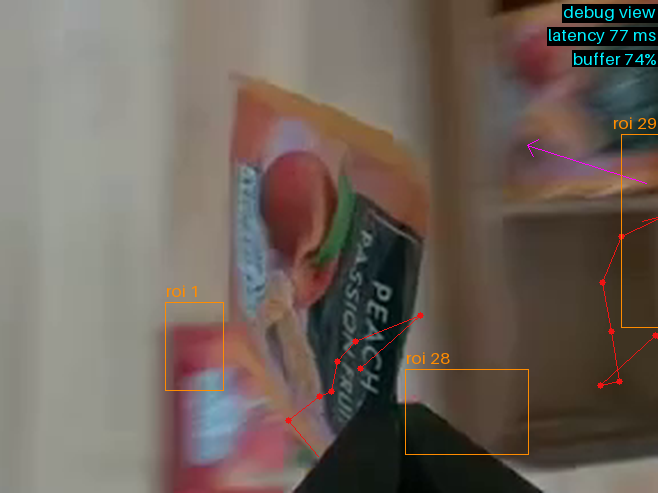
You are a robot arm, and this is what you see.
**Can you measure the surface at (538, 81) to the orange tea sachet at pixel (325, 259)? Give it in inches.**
Just about 5.9 inches.

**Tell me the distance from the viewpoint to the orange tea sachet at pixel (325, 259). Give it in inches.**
The camera is 5.0 inches from the orange tea sachet at pixel (325, 259).

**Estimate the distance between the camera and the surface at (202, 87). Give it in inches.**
Close to 10.6 inches.

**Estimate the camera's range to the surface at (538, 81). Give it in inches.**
The surface at (538, 81) sits about 9.8 inches away.

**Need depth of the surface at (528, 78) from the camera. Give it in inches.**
It's 9.8 inches away.

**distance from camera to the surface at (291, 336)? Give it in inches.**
5.2 inches from the camera.

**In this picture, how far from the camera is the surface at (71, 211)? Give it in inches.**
10.2 inches from the camera.

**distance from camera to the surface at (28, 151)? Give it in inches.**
The camera is 10.1 inches from the surface at (28, 151).

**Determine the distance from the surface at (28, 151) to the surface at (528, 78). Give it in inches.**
Close to 6.7 inches.

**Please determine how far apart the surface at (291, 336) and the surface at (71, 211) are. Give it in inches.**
Estimated: 6.0 inches.

